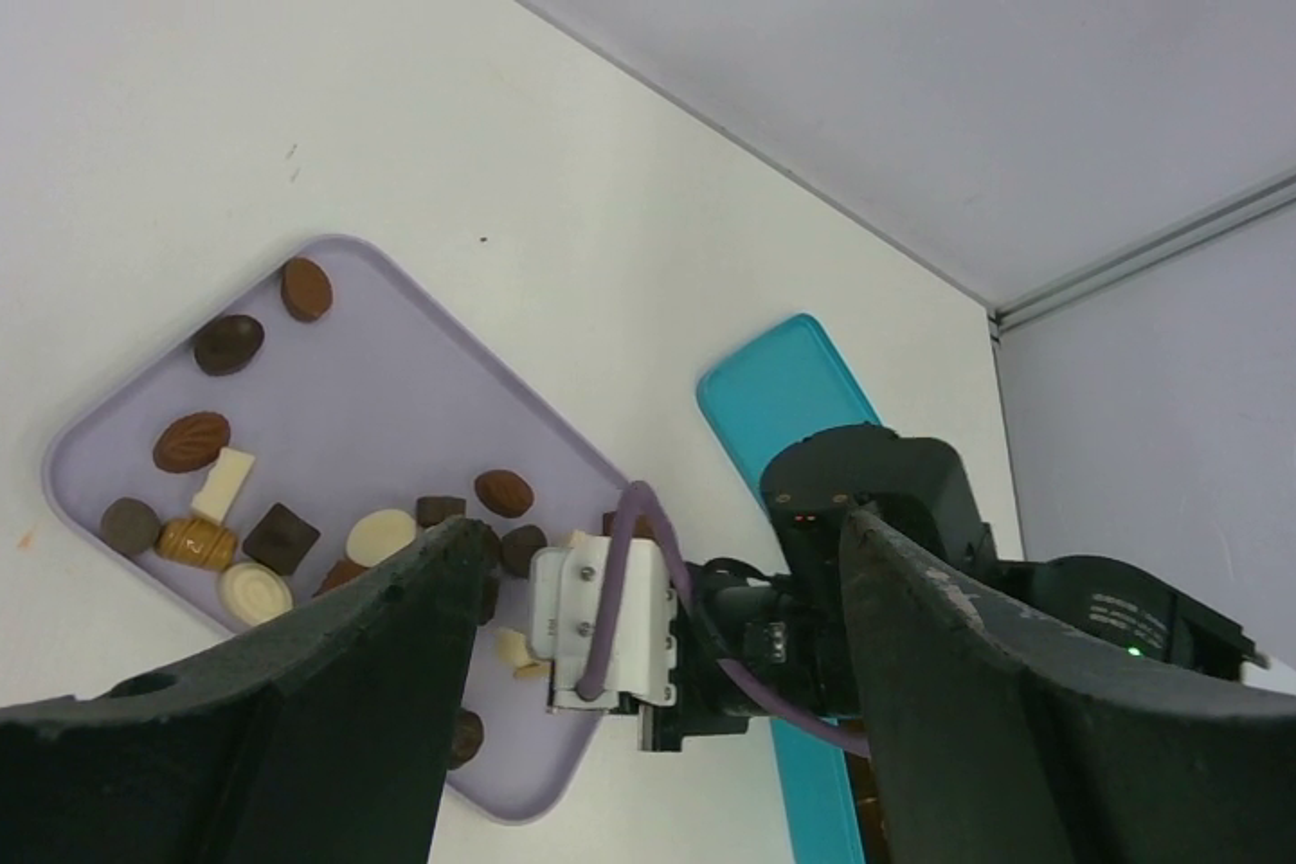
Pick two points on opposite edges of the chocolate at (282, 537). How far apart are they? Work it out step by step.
True span ≈ 2.6 cm
Endpoints: (263, 564), (297, 517)
Span in pixels = √((297 - 263)² + (564 - 517)²) = 58 px
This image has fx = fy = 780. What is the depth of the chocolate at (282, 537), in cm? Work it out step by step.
Distance = focal length · true span / span in pixels = 780 · 2.6 / 58 = 35.0 cm
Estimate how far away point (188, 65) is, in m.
0.443
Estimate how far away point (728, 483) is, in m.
0.602
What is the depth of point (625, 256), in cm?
61.2
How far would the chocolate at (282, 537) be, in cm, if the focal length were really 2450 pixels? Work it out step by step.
Distance = focal length · true span / span in pixels = 2450 · 2.6 / 58 = 109.8 cm
